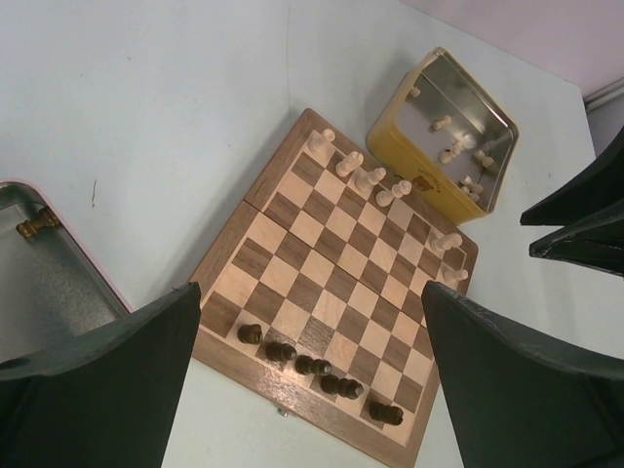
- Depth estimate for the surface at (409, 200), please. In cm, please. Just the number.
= 46
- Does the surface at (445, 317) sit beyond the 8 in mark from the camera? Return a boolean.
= False
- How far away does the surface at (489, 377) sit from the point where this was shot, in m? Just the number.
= 0.09
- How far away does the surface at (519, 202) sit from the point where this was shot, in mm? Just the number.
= 602
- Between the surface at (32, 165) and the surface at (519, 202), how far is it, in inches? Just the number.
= 25
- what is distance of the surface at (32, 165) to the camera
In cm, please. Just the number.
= 31
